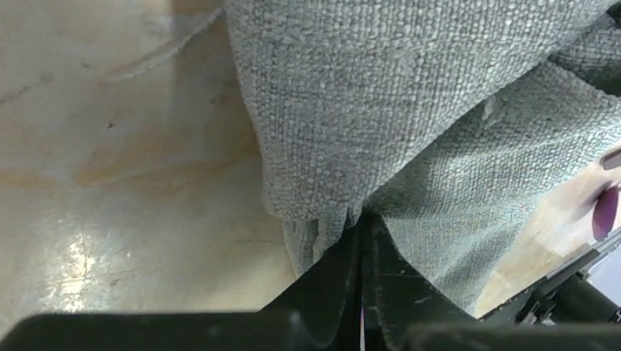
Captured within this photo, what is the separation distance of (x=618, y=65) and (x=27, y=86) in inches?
4.01

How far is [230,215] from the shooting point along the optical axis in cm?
12.1

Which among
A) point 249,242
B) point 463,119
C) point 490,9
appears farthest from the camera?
point 249,242

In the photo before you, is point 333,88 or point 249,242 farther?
point 249,242

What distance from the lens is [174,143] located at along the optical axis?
0.320 ft

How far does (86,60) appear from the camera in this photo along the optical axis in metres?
0.08

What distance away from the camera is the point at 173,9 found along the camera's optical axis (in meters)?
0.08

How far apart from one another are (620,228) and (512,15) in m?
0.74

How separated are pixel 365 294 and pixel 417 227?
0.174 feet

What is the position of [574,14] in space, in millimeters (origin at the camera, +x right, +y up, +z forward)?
(46, 28, 84)

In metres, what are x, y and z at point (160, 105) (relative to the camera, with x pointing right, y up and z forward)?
(-0.026, 0.012, 0.090)

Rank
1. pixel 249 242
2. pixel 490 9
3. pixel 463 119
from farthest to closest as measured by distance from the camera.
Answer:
pixel 249 242, pixel 463 119, pixel 490 9

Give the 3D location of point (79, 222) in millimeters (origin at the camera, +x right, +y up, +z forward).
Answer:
(-41, -8, 96)

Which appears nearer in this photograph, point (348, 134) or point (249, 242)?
point (348, 134)

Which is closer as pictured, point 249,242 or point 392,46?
point 392,46

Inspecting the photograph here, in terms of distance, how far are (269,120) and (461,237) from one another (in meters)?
0.09

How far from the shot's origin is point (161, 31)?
0.08 meters

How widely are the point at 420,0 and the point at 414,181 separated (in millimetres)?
52

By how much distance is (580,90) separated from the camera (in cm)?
9.0

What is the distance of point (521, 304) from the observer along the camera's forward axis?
49.0cm

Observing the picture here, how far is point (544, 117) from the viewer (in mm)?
95

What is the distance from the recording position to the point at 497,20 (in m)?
0.08

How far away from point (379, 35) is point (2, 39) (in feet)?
0.17
